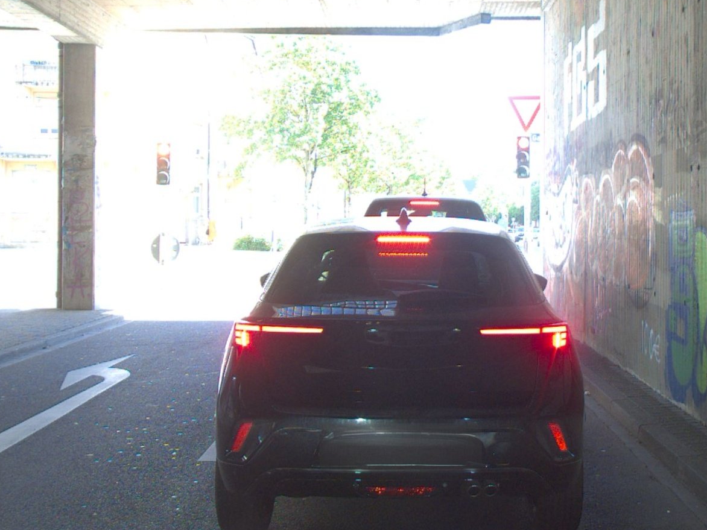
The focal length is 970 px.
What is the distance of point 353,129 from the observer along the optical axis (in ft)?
184

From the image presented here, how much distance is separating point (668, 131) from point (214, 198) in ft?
181

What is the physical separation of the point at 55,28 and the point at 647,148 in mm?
9198

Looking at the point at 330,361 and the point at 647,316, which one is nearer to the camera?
the point at 330,361

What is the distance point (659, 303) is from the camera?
8397mm

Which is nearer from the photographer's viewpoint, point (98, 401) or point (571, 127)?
point (98, 401)

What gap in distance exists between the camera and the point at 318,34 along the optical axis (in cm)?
1755

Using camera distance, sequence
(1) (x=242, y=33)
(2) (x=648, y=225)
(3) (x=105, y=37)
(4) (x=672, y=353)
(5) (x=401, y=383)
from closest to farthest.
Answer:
(5) (x=401, y=383) < (4) (x=672, y=353) < (2) (x=648, y=225) < (3) (x=105, y=37) < (1) (x=242, y=33)

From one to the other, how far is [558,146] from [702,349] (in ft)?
24.1

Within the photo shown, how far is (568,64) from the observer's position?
13.2m

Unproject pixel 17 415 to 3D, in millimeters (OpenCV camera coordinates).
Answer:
(-2632, 1123, 8038)

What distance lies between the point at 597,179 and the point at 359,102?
4808 cm

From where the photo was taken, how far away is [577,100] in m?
12.5

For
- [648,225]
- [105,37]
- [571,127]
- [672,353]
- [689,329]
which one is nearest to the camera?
[689,329]

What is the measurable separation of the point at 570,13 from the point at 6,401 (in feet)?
27.8

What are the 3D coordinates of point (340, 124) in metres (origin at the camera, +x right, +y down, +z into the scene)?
(-0.80, -8.52, 62.14)

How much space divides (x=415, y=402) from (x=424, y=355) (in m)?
0.21

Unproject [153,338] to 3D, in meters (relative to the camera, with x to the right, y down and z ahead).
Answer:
(-2.58, 0.91, 13.02)

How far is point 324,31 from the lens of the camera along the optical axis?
1756 cm

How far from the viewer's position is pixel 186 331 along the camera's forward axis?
546 inches

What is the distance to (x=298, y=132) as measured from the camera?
2148 inches

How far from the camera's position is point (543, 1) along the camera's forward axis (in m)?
15.0
